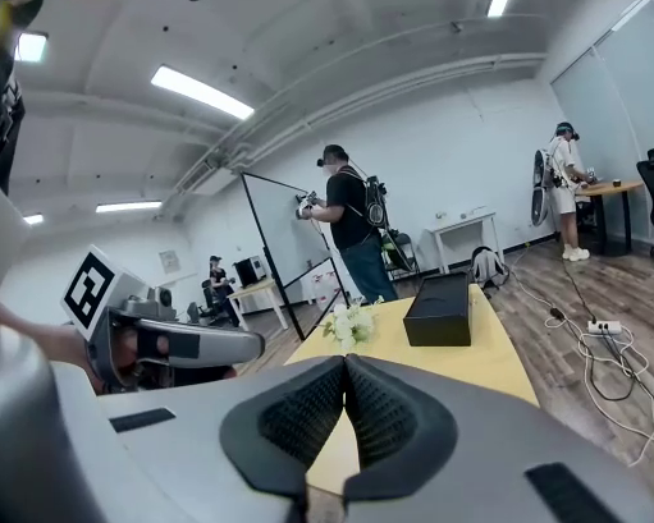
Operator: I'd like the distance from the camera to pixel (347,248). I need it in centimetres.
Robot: 163 cm
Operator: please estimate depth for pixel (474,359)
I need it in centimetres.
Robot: 30 cm
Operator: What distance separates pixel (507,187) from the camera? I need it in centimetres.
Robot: 213 cm
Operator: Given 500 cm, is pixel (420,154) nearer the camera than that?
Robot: yes
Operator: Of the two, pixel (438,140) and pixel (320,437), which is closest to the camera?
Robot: pixel (320,437)
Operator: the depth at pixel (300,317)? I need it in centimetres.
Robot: 322 cm
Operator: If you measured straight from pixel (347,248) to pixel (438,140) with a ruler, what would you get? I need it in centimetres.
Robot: 244 cm
